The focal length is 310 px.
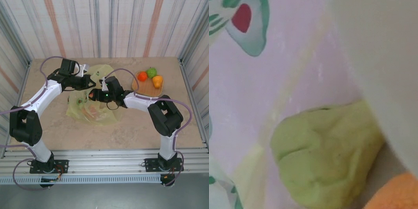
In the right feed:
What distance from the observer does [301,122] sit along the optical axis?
0.184 meters

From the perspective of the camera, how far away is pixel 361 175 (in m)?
0.182

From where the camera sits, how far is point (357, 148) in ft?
0.585

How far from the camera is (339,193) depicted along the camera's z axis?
0.575 feet

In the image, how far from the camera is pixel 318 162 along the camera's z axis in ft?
0.574

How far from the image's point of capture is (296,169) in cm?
18.0

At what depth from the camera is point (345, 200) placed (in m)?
0.180

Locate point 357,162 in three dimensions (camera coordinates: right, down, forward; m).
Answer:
(0.025, 0.033, 0.178)

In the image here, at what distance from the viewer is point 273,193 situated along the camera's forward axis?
0.250m

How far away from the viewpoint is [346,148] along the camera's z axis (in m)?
0.177

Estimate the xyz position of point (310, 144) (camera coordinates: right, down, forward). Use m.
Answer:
(-0.002, 0.023, 0.178)
